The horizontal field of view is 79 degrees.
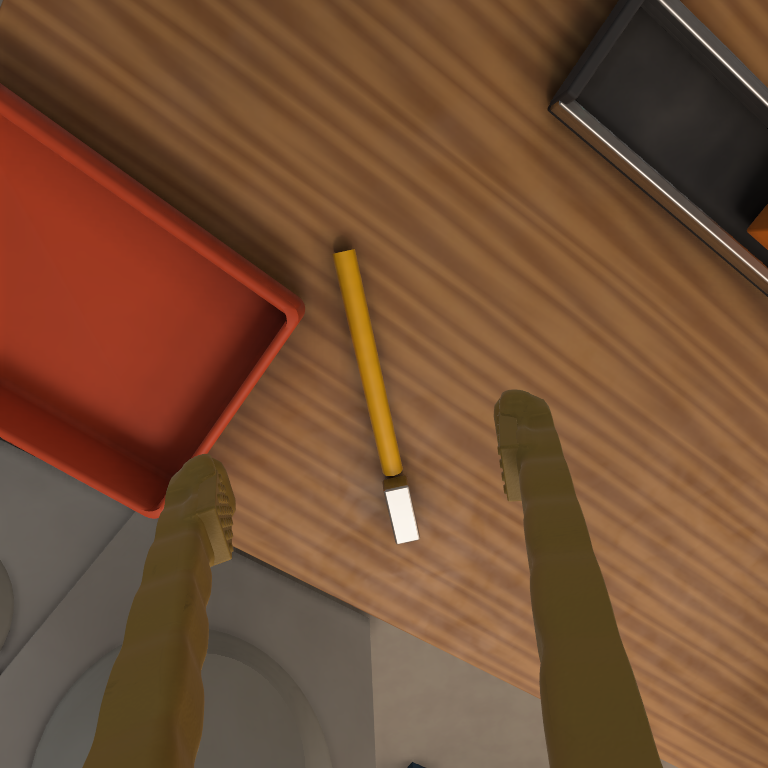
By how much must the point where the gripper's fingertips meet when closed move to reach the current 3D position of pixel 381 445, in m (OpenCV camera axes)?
(0.006, 0.022, 0.182)

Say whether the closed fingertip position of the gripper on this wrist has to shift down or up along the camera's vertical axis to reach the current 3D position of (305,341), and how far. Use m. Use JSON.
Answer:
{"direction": "up", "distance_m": 0.056}

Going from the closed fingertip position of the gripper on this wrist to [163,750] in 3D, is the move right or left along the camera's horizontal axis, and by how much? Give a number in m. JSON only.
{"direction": "left", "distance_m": 0.023}

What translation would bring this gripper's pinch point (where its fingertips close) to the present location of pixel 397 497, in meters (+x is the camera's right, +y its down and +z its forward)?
(0.018, 0.061, 0.182)

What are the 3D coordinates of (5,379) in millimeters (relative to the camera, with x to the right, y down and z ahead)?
(-267, -3, 329)

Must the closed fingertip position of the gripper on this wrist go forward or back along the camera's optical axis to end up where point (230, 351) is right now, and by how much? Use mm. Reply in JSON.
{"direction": "forward", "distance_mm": 162}

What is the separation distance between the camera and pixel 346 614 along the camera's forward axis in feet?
4.352

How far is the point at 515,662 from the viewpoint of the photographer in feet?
1.447

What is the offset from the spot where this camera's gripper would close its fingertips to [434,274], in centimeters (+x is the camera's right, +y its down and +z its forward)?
(4.4, -10.4, 16.2)

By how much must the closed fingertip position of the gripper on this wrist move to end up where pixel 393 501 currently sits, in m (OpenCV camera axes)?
(0.015, 0.064, 0.183)

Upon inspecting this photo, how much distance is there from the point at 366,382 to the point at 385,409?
25 mm

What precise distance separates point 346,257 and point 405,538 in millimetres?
216

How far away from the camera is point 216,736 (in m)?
0.815

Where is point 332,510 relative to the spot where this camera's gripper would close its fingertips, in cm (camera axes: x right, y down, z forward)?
(-3.5, 7.9, 21.1)

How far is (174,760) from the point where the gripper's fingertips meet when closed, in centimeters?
11.2

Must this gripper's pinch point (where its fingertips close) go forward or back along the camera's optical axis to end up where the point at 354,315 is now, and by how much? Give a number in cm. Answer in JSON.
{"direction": "forward", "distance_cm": 15.2}

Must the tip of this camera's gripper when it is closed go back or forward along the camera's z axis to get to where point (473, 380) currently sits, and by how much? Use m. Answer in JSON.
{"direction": "forward", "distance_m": 0.187}

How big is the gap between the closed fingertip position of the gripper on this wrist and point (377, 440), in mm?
184

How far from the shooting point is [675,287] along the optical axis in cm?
34.8
